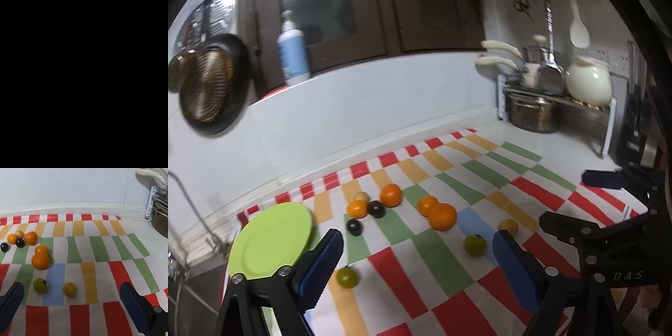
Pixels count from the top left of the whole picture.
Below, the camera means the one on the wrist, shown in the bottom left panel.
> What width must the gripper clear to close on the yellow fruit near (70, 289)? Answer in centimetres.
2.6cm.
> What's the z-distance of the yellow fruit near (70, 289) from the camera? Answer in centimetres.
21.3cm.
> Estimate the camera's range to the striped cloth near (86, 319). Answer in centimetres.
18.1cm.
